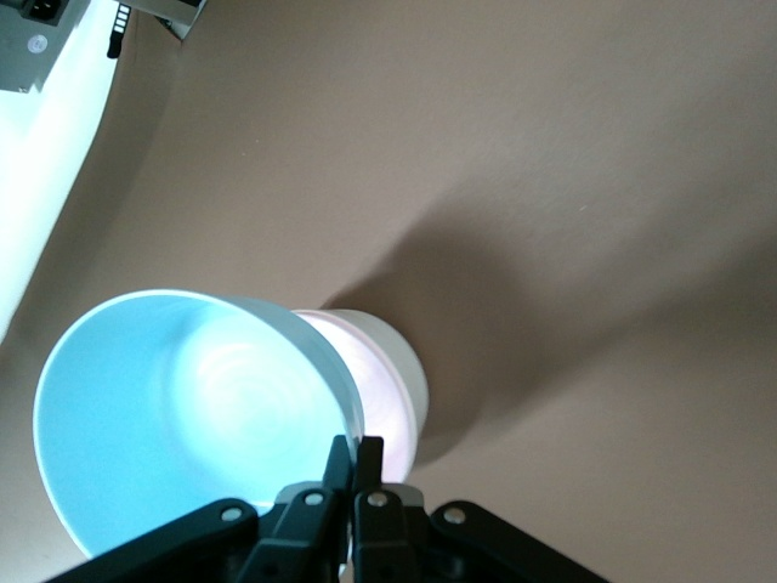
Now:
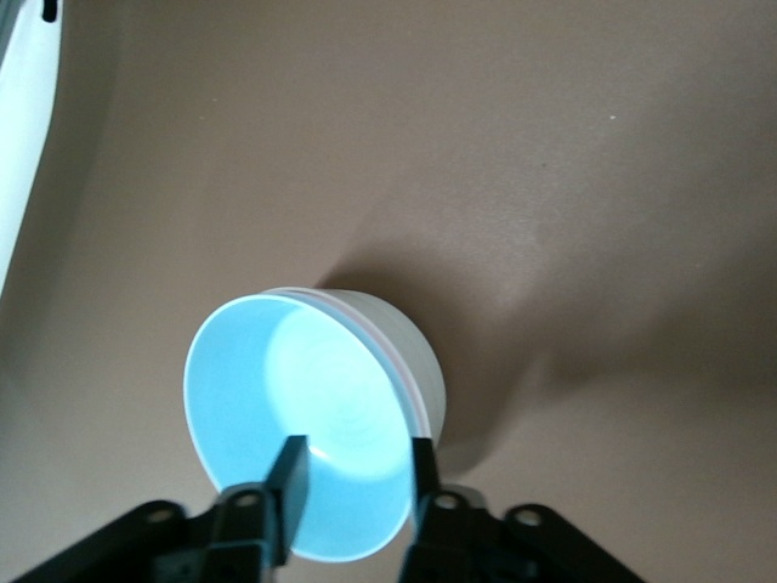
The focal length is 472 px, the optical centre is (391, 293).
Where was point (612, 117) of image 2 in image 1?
[576, 204]
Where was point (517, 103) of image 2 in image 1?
[505, 183]
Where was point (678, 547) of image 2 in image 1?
[602, 529]
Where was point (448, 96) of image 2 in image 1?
[451, 169]
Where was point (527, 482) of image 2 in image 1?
[492, 476]
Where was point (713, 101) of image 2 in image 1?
[649, 204]
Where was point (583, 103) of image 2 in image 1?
[555, 191]
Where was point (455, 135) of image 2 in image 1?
[454, 200]
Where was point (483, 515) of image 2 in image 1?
on the gripper
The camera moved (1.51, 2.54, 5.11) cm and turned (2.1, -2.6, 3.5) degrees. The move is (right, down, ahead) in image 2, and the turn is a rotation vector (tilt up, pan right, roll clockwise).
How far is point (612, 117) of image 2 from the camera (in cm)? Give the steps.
Match in image 1: (576, 204)
Lens distortion: small
Corrected for the turn = (576, 204) rotated by (-2.1, 2.6, -3.5) degrees = (594, 208)
Parallax in y = 208 − 117 = 91 px
Pixels from centre = 208 − 293 = -85 px
Depth = (focal length × move down − pixels from centre × move ahead) / parallax = (472 × 2.54 − (-85) × 5.11) / 91 = (1198.88 − (-434.35)) / 91 = 1633.23 / 91 = 17.9 cm
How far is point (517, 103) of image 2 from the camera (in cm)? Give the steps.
Match in image 1: (505, 183)
Lens distortion: small
Corrected for the turn = (505, 183) rotated by (-2.1, 2.6, -3.5) degrees = (520, 192)
Parallax in y = 192 − 103 = 89 px
Pixels from centre = 192 − 293 = -101 px
Depth = (focal length × move down − pixels from centre × move ahead) / parallax = (472 × 2.54 − (-101) × 5.11) / 89 = (1198.88 − (-516.11)) / 89 = 1714.99 / 89 = 19.3 cm
